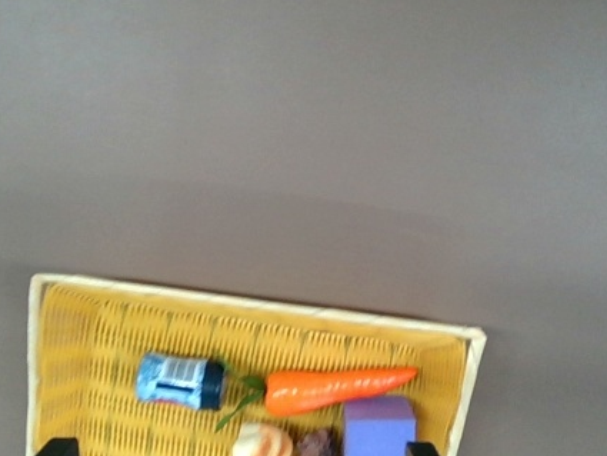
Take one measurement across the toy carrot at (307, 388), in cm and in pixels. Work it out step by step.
True span ≈ 16.5 cm
Endpoints: (241, 400), (416, 369)
Span in pixels = sqrt((416 - 241)^2 + (400 - 369)^2) = 178 px
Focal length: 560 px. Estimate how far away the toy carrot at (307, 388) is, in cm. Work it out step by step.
Distance = focal length * true span / span in pixels = 560 * 16.5 / 178 = 51.9 cm
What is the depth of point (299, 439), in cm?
52.9
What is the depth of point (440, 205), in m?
0.495
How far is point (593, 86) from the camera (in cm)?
46.7
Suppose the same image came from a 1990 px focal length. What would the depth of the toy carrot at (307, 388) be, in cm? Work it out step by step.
Distance = focal length * true span / span in pixels = 1990 * 16.5 / 178 = 184.5 cm
